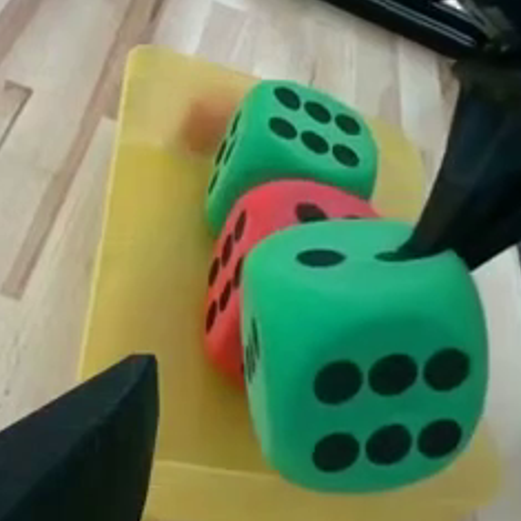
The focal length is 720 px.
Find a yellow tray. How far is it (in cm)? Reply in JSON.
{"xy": [218, 488], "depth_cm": 29.6}
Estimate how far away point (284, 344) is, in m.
0.242
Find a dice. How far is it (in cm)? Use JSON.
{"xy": [364, 324], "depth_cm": 23.6}
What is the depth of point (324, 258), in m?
0.265
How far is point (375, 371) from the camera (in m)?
0.242
